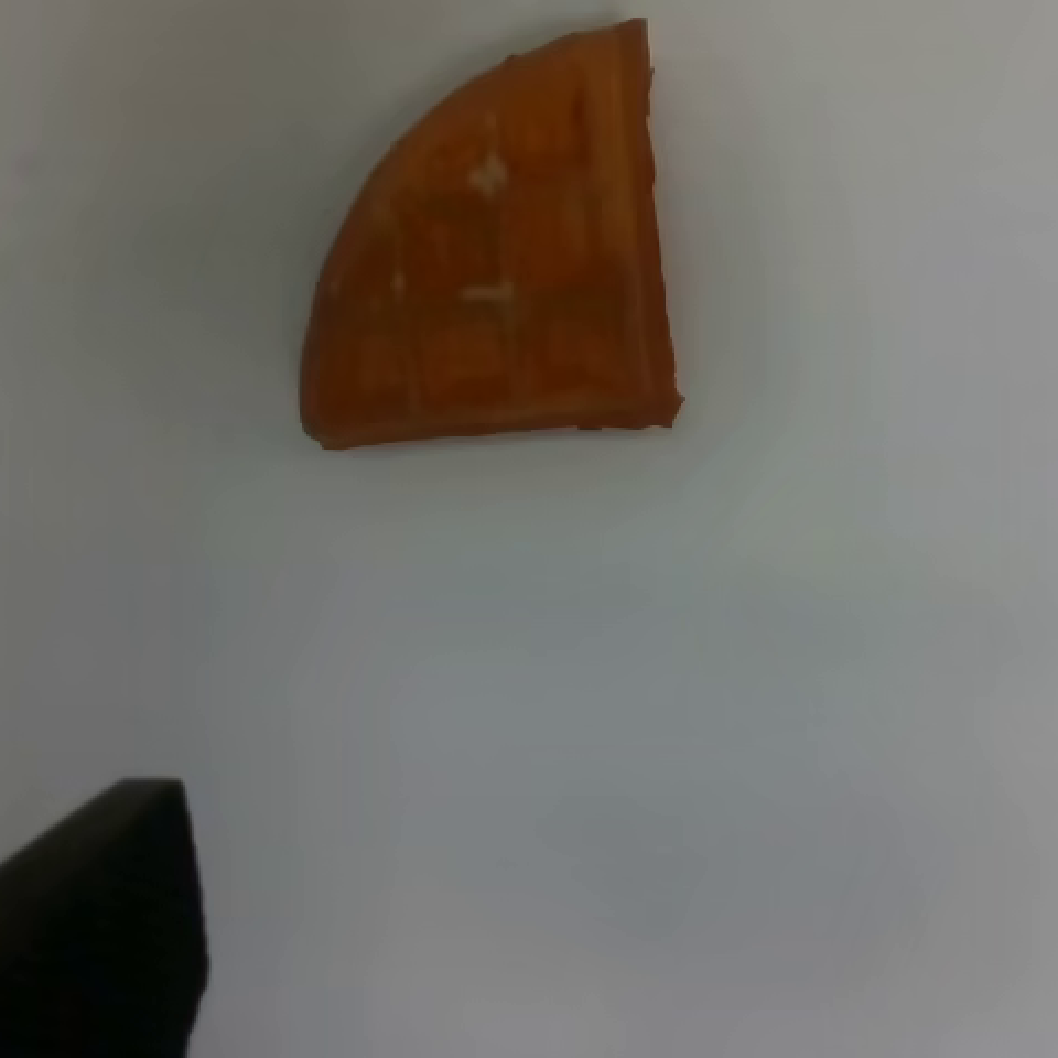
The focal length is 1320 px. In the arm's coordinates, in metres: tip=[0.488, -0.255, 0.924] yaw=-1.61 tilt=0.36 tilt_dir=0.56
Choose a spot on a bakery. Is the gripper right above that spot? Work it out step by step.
Bakery: pixel (494, 254)
Spot straight below the gripper: (861, 588)
Gap right in the picture: about -0.075 m
Gap up in the picture: about 0.075 m
Picture right, in the arm's axes = (cos(yaw), sin(yaw)) = (cos(-1.61), sin(-1.61)) = (-0.039, -0.999)
Picture up, in the arm's axes = (-sin(yaw), cos(yaw)) = (0.999, -0.039)
Move = gap right * picture right + gap up * picture up = -0.075 * (-0.039, -0.999) + 0.075 * (0.999, -0.039) = (0.078, 0.072) m
Target = tip + move = (0.488, -0.255) + (0.078, 0.072) = (0.566, -0.183) m
Distance to move = sqrt(0.078^2 + 0.072^2) = 0.106 m
Lined up (within 0.02 m)? 0.106 >= 0.02, so no
